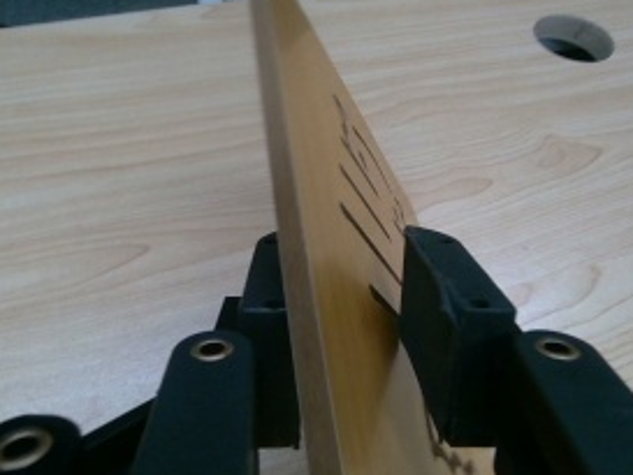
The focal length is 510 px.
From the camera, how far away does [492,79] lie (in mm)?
290

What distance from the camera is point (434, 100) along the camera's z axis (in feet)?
0.907

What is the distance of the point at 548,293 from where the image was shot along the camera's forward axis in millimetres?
213

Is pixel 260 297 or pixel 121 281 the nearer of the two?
pixel 260 297

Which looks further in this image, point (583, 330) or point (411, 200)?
point (411, 200)

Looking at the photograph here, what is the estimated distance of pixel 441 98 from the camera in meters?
0.278

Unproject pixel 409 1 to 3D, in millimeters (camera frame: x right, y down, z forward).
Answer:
(60, -154, 330)

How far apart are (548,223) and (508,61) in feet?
0.391

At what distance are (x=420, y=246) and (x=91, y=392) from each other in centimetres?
13.9

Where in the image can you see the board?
(323,198)

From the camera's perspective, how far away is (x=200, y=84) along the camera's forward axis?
271mm

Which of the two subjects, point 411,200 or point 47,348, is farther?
point 411,200

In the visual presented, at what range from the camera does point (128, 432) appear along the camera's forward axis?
6.5 cm

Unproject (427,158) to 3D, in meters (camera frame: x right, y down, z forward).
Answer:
(0.055, -0.039, 0.252)

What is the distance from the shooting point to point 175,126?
0.828 feet

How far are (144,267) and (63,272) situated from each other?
0.107 ft

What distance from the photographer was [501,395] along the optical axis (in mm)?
77

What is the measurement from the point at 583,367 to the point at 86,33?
0.311 meters
